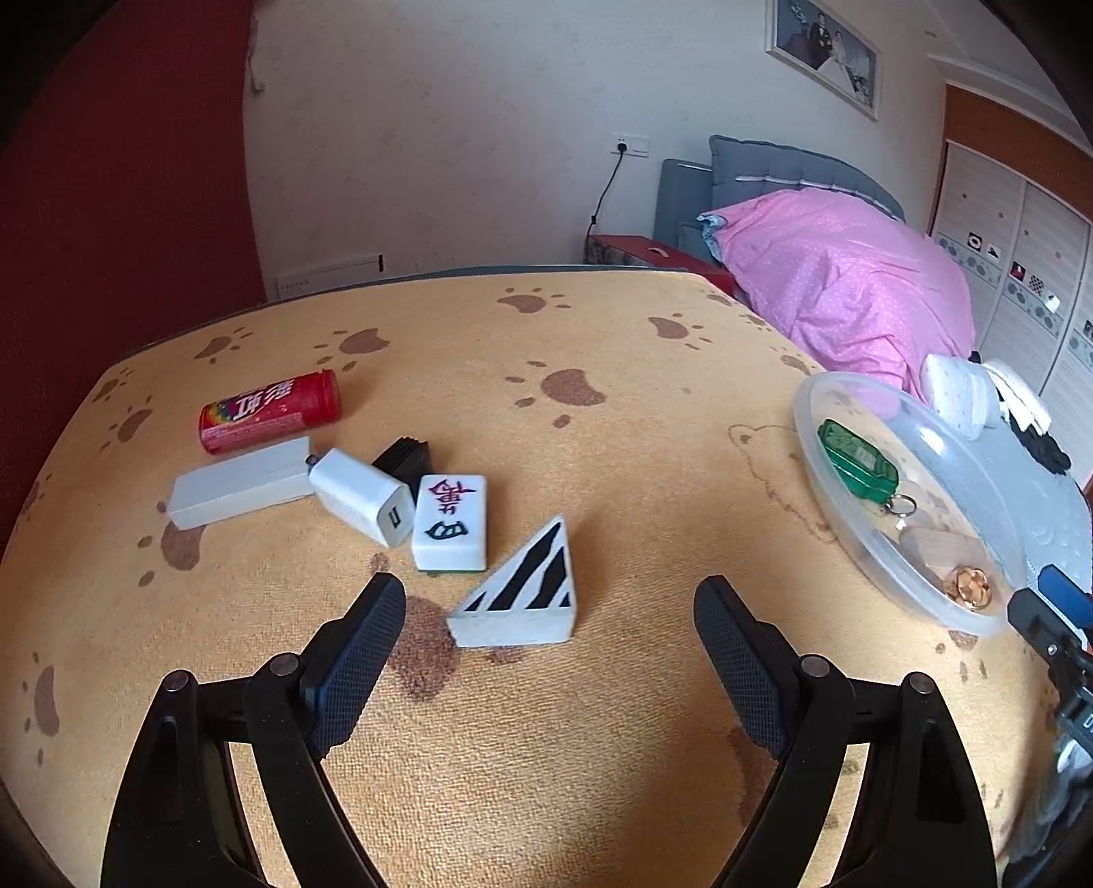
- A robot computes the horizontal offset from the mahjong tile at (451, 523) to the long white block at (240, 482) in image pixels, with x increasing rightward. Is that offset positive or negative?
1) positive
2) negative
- 2
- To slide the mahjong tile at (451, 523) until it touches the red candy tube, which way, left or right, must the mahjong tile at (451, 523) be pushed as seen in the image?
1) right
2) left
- 2
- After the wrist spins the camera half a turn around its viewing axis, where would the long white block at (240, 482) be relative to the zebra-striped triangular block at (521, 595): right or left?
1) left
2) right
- 2
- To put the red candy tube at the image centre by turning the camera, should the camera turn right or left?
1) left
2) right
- 1
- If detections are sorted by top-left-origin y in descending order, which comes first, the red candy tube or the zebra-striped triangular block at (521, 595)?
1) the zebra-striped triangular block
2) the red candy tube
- 1
